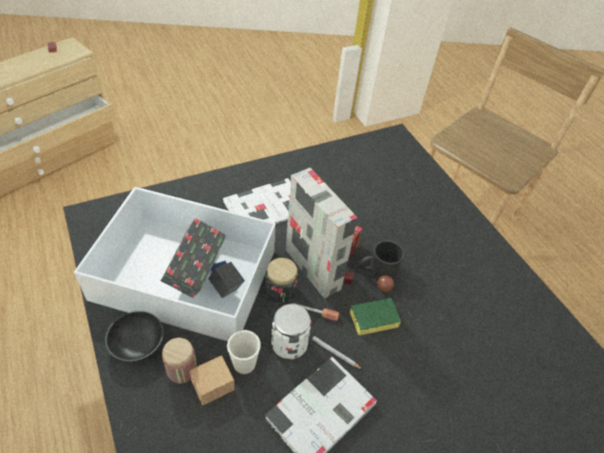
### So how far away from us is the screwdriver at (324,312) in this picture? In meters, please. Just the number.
1.28

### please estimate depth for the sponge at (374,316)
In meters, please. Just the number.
1.27

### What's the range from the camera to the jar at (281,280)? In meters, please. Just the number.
1.24

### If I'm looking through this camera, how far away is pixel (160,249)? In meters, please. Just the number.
1.39

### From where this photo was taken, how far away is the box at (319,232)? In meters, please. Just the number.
1.20

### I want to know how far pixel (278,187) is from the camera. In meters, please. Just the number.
1.57

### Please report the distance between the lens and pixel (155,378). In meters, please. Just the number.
1.15

